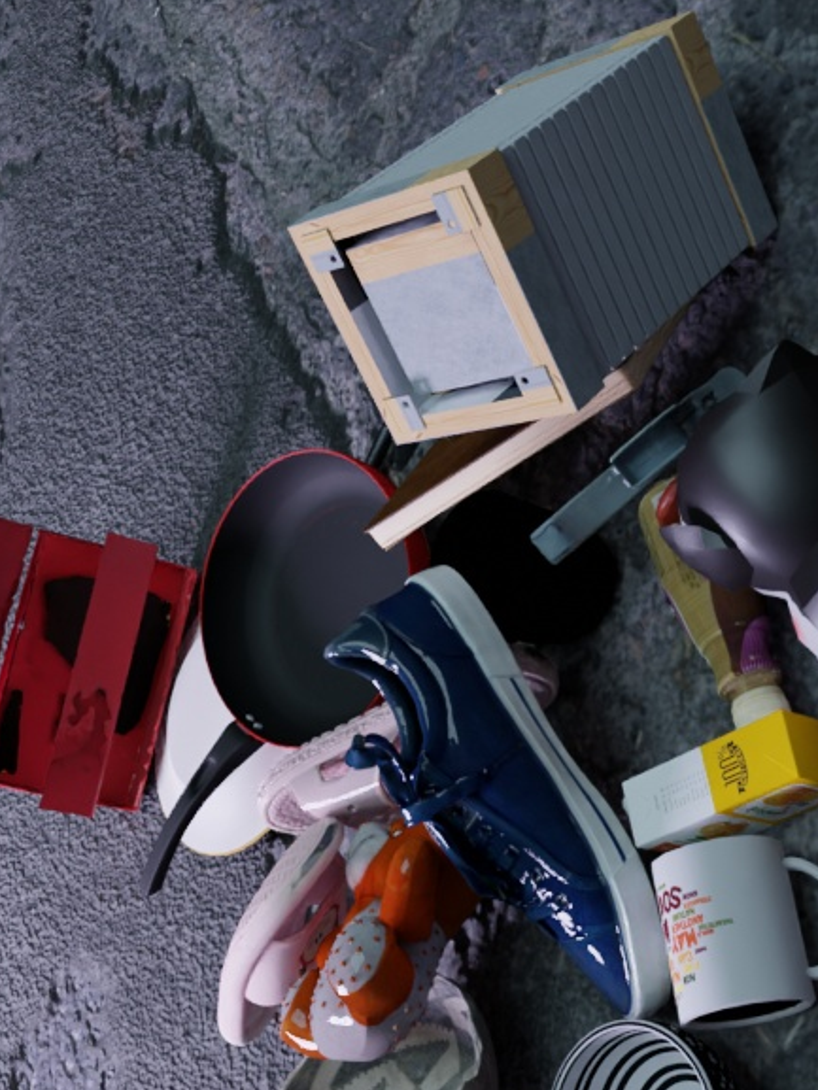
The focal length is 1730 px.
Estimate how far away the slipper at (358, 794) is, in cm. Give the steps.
Edges: (264, 821), (556, 669)
Actual size across the view ≈ 21.9 cm
Apparent size = √((556 - 264)² + (821 - 669)²) = 329 px
Depth = focal length × actual size / apparent size = 1730 × 21.9 / 329 = 115.2 cm
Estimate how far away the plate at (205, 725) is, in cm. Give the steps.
Edges: (196, 627), (221, 857)
Actual size across the view ≈ 17.8 cm
Apparent size = √((221 - 196)² + (857 - 627)²) = 231 px
Depth = focal length × actual size / apparent size = 1730 × 17.8 / 231 = 133.3 cm
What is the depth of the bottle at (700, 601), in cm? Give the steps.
Edges: (659, 481), (777, 712)
Actual size across the view ≈ 15.3 cm
Apparent size = √((777 - 659)² + (712 - 481)²) = 259 px
Depth = focal length × actual size / apparent size = 1730 × 15.3 / 259 = 102.2 cm
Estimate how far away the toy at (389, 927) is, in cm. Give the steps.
Edges: (427, 829), (305, 1056)
Actual size across the view ≈ 16.1 cm
Apparent size = √((427 - 305)² + (1056 - 829)²) = 258 px
Depth = focal length × actual size / apparent size = 1730 × 16.1 / 258 = 108.0 cm
